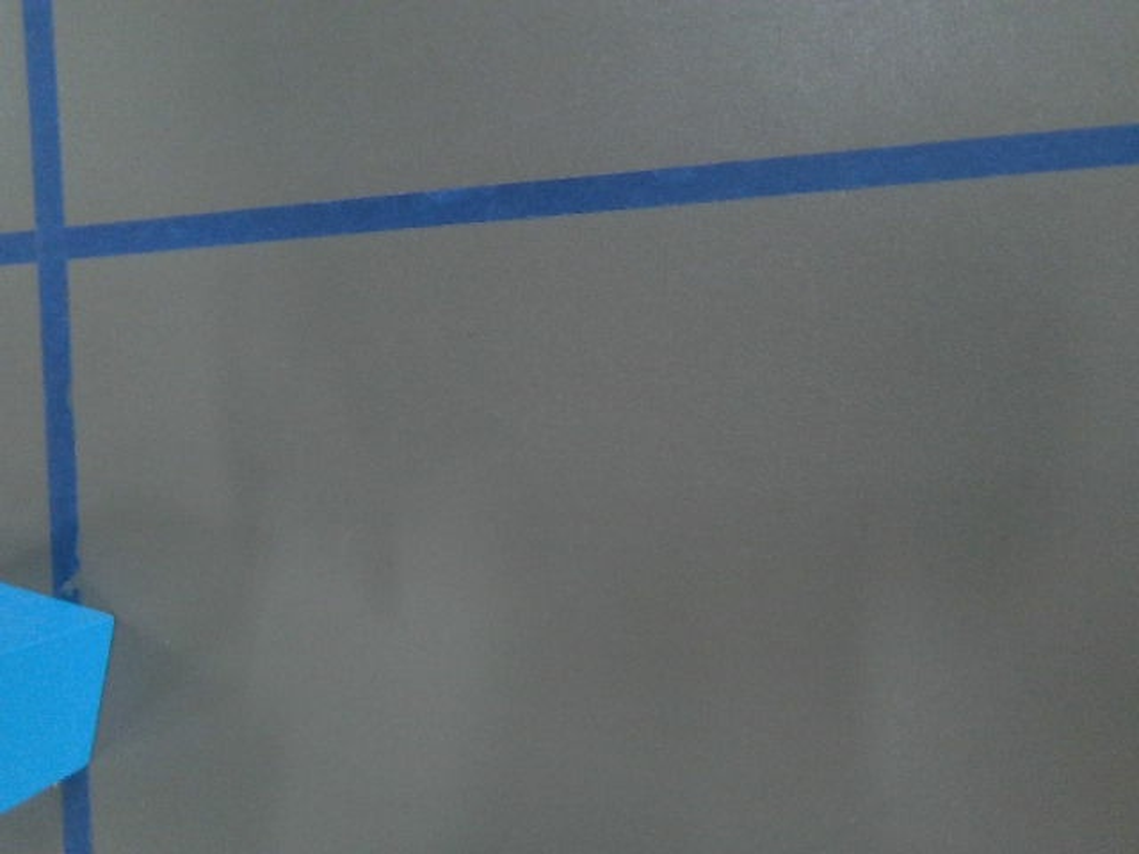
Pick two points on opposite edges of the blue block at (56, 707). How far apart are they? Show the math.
Actual size ≈ 5.2 cm
Opposite edges: (56, 600), (56, 781)
Apparent size = 781 - 600 = 181 px
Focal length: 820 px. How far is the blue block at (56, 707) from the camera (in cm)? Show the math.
Depth = focal length × actual size / apparent size = 820 × 5.2 / 181 = 23.6 cm
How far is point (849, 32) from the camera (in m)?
0.213
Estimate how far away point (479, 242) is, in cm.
23.0
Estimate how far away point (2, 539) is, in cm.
25.5
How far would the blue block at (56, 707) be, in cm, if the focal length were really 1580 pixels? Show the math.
Depth = focal length × actual size / apparent size = 1580 × 5.2 / 181 = 45.4 cm
